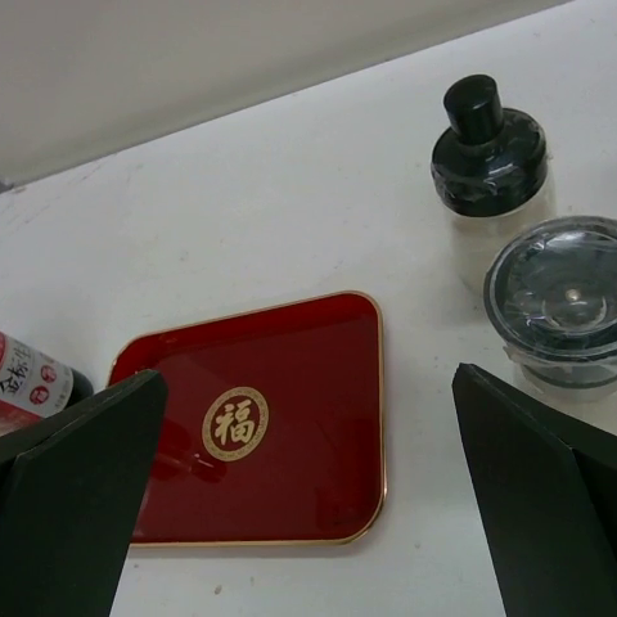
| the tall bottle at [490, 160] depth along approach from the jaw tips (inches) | 5.2 |
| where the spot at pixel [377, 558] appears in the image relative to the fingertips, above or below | below |
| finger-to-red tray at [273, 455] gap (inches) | 8.2 |
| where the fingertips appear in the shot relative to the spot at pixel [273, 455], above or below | above |
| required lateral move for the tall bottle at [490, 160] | right |
